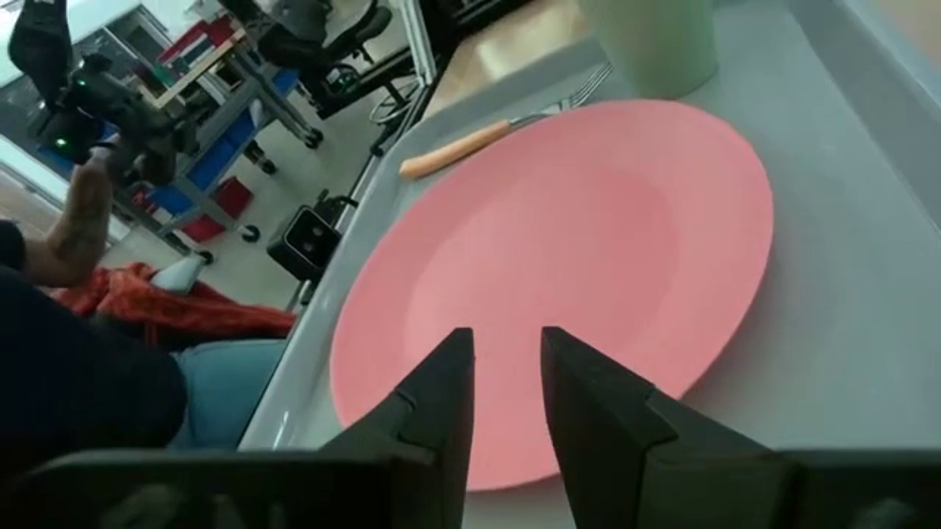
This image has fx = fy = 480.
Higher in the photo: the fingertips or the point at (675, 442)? The fingertips.
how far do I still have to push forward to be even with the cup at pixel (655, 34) 208 millimeters.
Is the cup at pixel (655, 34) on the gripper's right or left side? Right.
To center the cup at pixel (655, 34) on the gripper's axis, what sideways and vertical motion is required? Right 97 millimeters / up 85 millimeters.
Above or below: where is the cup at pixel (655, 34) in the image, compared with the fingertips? Above.
